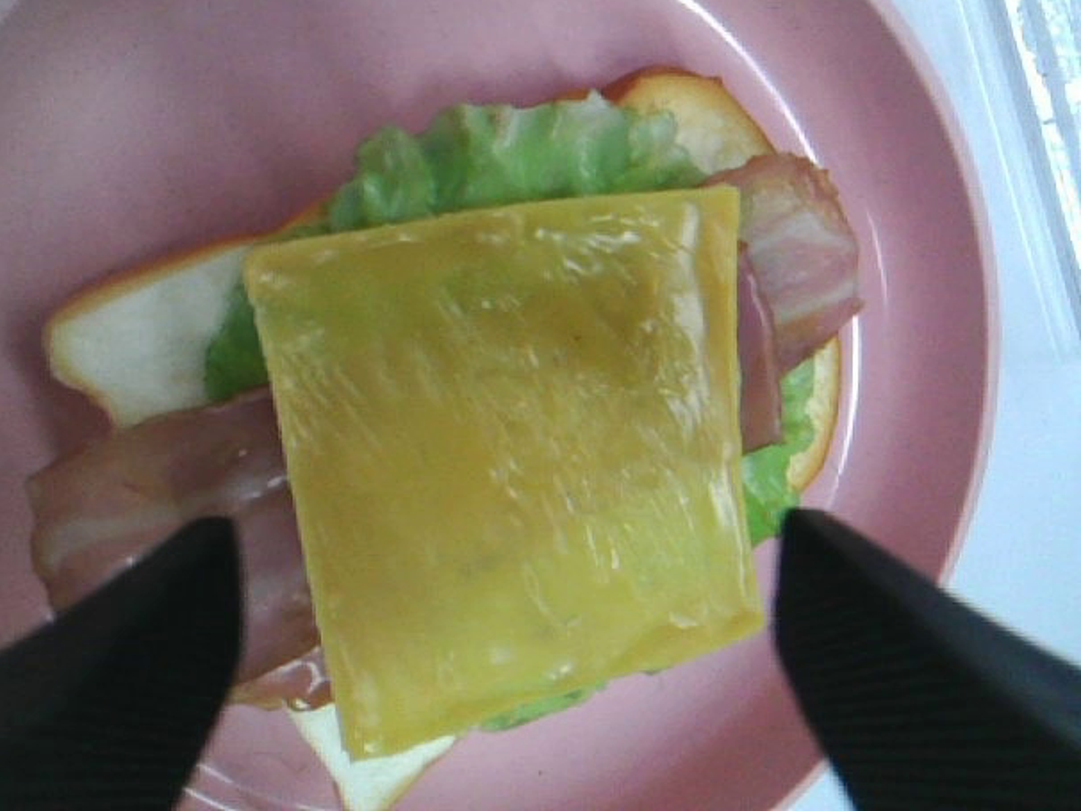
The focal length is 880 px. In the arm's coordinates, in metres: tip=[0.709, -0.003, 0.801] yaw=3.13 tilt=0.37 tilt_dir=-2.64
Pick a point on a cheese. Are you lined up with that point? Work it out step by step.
Cheese: at (495, 462)
Where the gripper would land: (479, 541)
Gap right in the image: about 0.004 m
Gap up in the image: about 0.011 m
Image right, in the arm's axes = (cos(yaw), sin(yaw)) = (cos(3.13), sin(3.13)) = (-1.000, 0.012)
Image up, in the arm's axes = (-sin(yaw), cos(yaw)) = (-0.012, -1.000)
Move = gap right * image right + gap up * image up = 0.004 * (-1.000, 0.012) + 0.011 * (-0.012, -1.000) = (-0.004, -0.011) m
Target = tip + move = (0.709, -0.003) + (-0.004, -0.011) = (0.705, -0.014) m
Length of the move = sqrt((-0.004)^2 + (-0.011)^2) = 0.012 m
Lined up (within 0.02 m)? 0.012 < 0.02, so yes
